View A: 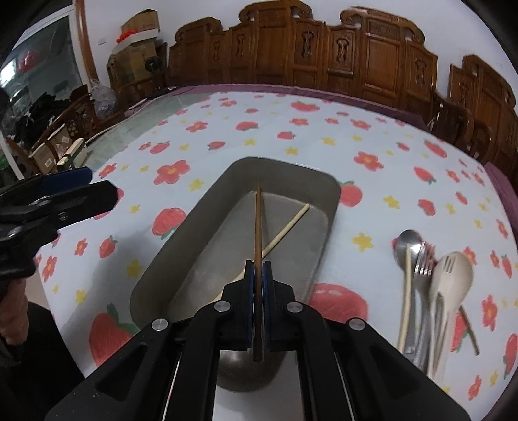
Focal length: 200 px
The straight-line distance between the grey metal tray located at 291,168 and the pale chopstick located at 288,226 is 2.6 in.
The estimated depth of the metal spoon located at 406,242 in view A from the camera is 7.0 in.
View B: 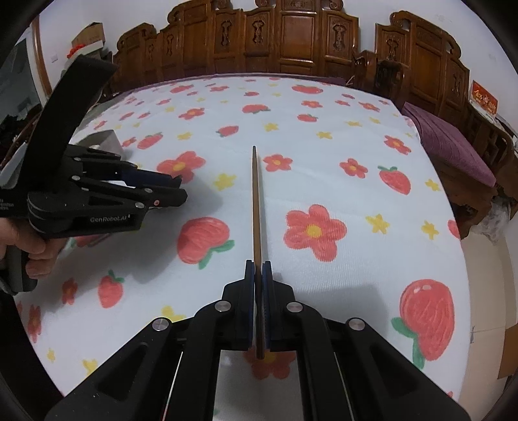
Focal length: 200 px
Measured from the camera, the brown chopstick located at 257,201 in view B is 7.1 in away.
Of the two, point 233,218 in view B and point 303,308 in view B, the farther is point 233,218 in view B.
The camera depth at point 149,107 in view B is 16.9 in.
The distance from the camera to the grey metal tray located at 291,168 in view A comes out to 8.5 in.
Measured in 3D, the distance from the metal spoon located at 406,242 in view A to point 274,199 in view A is 6.7 in.
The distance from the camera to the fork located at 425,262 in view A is 6.3 in.
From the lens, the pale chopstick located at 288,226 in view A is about 8.7 in away.
